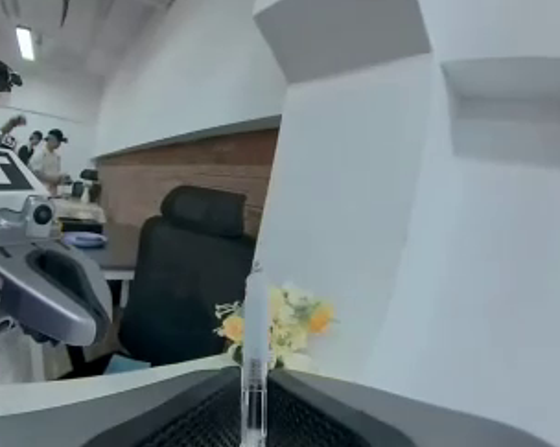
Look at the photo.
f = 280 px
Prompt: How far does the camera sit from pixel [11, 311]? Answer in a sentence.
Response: Relative to the camera, pixel [11, 311] sits at a depth of 132 mm.

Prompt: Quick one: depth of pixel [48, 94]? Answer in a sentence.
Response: From where the picture was taken, pixel [48, 94] is about 2555 mm away.

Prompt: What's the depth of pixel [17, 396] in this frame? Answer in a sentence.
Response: From the viewpoint of this photo, pixel [17, 396] is 245 mm away.

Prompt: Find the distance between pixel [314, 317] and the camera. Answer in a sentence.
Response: From the viewpoint of this photo, pixel [314, 317] is 413 mm away.

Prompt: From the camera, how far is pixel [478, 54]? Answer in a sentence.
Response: The depth of pixel [478, 54] is 336 mm.

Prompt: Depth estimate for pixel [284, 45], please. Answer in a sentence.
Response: From where the picture was taken, pixel [284, 45] is about 517 mm away.

